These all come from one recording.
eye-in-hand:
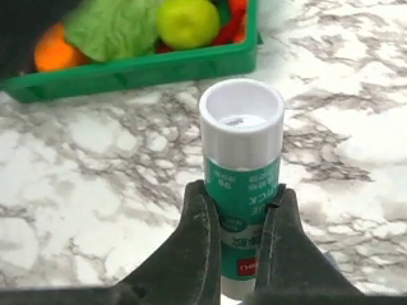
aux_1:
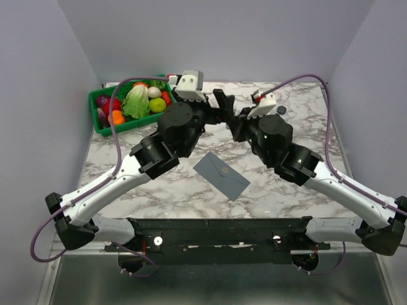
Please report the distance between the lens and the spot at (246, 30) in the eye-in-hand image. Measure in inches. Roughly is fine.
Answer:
22 inches
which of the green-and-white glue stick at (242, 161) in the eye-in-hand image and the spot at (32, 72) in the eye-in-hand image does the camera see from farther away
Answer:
the spot at (32, 72) in the eye-in-hand image
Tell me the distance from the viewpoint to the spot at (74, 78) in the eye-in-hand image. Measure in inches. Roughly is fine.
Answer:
25 inches
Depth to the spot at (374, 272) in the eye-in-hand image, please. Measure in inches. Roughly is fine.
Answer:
18 inches
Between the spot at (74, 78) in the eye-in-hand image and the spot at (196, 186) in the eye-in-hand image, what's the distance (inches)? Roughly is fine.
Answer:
21 inches
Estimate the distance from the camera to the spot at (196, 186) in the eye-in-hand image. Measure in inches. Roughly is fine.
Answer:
6 inches
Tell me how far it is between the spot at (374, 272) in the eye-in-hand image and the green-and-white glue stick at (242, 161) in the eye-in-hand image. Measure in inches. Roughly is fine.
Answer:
15 inches
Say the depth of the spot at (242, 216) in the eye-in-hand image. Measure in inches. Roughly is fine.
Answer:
5 inches
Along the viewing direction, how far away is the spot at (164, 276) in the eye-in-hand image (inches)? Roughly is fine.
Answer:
4 inches
